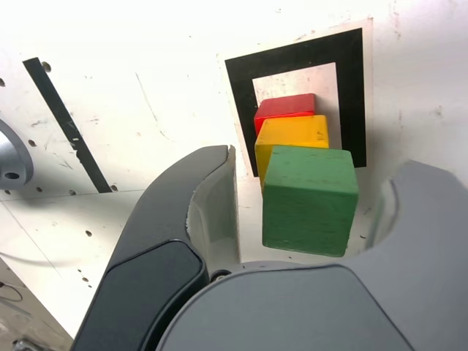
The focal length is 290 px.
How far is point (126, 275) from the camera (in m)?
0.07
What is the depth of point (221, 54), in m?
0.22
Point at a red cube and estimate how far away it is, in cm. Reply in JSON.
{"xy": [296, 105], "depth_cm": 19.8}
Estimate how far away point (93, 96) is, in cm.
26.4
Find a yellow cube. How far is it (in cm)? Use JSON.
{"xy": [308, 131], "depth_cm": 16.7}
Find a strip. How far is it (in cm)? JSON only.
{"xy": [34, 69], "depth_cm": 26.5}
